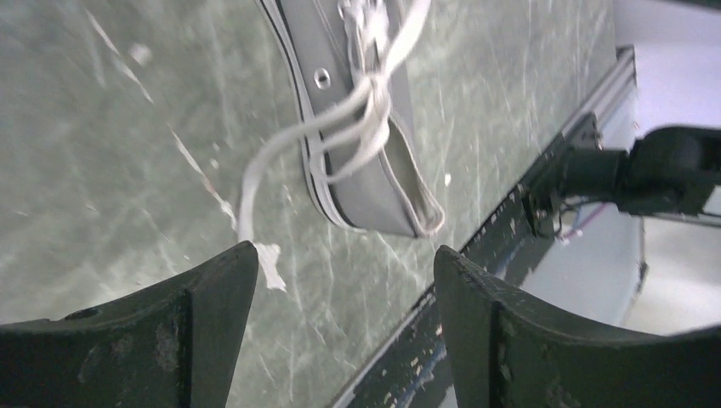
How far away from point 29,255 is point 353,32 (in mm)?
174

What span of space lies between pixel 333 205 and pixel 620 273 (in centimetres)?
73.7

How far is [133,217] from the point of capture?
176 mm

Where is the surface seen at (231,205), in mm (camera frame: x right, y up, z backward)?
(-72, 1, -206)

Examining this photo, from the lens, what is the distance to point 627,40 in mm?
582

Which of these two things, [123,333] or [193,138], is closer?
[123,333]

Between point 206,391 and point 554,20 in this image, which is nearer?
point 206,391

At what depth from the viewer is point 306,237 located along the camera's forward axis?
0.241m

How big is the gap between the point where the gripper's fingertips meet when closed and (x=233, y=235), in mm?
89

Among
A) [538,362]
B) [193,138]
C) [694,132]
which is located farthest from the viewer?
[694,132]

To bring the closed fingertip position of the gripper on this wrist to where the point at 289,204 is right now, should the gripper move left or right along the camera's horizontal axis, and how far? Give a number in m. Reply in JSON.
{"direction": "left", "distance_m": 0.038}

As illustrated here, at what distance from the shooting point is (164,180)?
0.183 meters

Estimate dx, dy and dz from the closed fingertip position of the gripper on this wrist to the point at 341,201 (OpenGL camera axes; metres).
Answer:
(-0.005, 0.021, -0.078)

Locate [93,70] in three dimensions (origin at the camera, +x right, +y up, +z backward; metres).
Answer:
(-0.116, 0.059, -0.158)

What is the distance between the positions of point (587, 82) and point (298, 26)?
462mm

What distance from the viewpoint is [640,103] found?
2.043 ft

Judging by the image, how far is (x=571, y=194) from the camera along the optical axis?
0.446 metres

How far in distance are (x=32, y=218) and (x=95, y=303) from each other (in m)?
0.047

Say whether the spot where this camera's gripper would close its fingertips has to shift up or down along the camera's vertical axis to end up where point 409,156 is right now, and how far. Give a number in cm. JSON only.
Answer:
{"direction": "up", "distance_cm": 4.5}

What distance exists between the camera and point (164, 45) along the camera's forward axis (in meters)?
0.174

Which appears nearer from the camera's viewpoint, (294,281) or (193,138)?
(193,138)

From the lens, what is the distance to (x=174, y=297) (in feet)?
0.289

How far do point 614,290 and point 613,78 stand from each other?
1.350ft

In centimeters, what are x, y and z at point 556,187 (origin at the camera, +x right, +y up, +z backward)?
(23.8, 2.3, -44.2)

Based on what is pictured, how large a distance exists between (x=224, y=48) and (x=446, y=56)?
0.610 feet

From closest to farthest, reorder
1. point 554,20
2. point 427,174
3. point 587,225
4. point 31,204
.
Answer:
1. point 31,204
2. point 427,174
3. point 554,20
4. point 587,225

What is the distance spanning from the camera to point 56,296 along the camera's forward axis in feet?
0.529
